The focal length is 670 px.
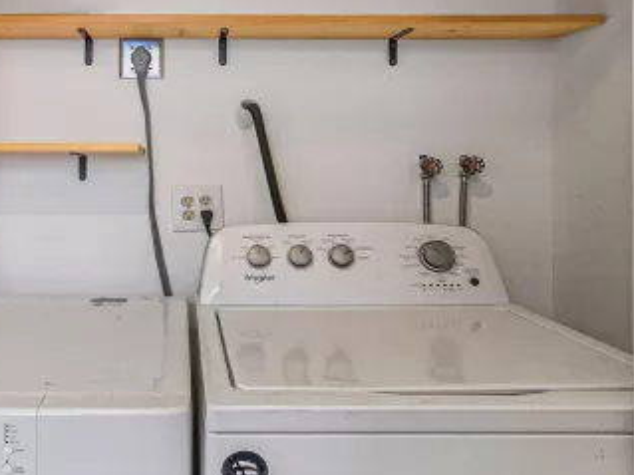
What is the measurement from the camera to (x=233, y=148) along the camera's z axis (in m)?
1.75

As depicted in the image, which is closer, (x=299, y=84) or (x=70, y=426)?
(x=70, y=426)

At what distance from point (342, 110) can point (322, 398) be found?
97 centimetres

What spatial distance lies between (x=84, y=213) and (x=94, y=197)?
5cm

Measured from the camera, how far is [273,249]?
163cm

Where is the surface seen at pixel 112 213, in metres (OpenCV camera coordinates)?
(-0.55, -0.06, 1.71)

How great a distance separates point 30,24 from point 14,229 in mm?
556

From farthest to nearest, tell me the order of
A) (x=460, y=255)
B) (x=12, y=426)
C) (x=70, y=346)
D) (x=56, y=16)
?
(x=460, y=255), (x=56, y=16), (x=70, y=346), (x=12, y=426)

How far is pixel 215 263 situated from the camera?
5.24ft

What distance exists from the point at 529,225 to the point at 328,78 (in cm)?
66

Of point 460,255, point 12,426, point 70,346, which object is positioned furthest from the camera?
point 460,255

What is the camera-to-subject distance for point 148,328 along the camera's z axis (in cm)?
137

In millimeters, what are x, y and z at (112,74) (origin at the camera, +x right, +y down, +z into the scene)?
(-537, -427, 1656)

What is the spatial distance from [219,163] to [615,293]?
38.0 inches

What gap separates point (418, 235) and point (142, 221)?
699mm

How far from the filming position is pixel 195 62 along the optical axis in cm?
170

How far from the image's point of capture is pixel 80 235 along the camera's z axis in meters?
1.70

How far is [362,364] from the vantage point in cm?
119

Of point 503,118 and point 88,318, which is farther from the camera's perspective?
point 503,118

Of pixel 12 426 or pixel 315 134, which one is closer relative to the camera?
pixel 12 426

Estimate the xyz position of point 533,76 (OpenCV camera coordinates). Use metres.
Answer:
(0.55, -0.43, 1.89)

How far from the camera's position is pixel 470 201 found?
1.90 metres

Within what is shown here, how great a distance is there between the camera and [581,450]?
3.52ft
